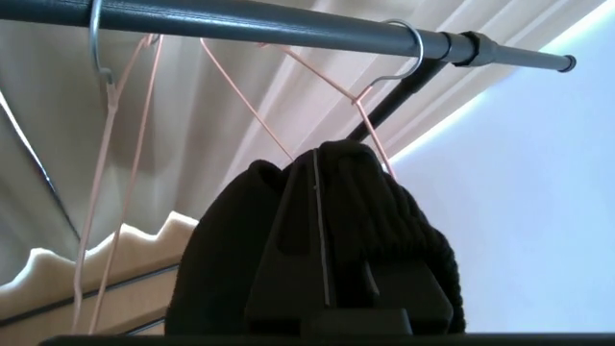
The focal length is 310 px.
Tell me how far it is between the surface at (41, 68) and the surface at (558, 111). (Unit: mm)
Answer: 1389 mm.
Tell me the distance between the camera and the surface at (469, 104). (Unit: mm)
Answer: 1294 mm.
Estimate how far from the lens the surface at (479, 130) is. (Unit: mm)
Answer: 1274 mm.
